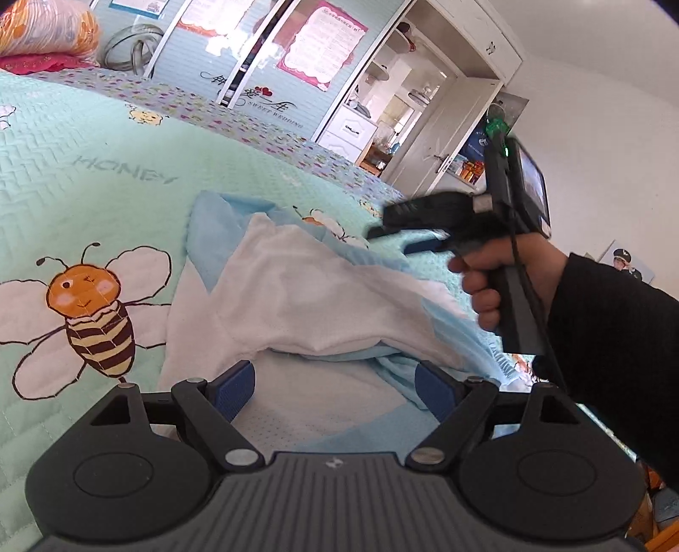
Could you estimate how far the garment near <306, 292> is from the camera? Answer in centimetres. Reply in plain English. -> Looks like 25.2 cm.
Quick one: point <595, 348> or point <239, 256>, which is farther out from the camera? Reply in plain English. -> Point <239, 256>, it's more distant.
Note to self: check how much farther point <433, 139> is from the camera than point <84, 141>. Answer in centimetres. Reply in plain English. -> Close to 249.0 cm.
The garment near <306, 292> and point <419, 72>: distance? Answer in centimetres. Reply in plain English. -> 365.0 cm
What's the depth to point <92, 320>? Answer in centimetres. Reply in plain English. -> Somewhere near 13.2 cm.
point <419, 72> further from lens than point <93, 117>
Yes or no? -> Yes
